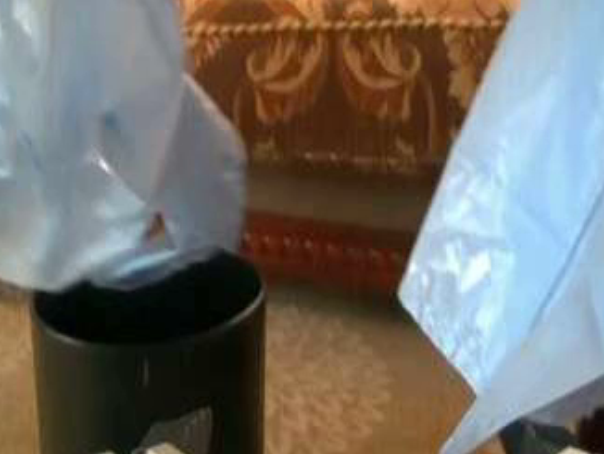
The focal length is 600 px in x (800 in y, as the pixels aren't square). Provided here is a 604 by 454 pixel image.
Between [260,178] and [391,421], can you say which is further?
[260,178]

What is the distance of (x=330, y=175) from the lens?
3.532 ft

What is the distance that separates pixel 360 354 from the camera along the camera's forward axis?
107.1 centimetres

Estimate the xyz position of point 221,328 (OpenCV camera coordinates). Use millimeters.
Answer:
(-67, 64, 506)

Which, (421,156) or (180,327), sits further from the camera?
(421,156)

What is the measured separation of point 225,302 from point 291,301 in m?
0.575

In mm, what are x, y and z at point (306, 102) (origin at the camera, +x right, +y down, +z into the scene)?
(8, -151, 980)

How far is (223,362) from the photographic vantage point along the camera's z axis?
0.512 meters

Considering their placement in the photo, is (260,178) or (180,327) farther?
(260,178)

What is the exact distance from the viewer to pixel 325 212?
110.0 cm

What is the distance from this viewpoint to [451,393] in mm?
973

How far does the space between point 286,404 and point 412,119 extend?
39.0 centimetres

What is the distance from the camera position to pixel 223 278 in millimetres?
664

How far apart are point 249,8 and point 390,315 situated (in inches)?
20.36

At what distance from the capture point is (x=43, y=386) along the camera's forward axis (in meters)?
0.514

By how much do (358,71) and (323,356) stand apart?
379mm

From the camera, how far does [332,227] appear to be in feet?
3.589
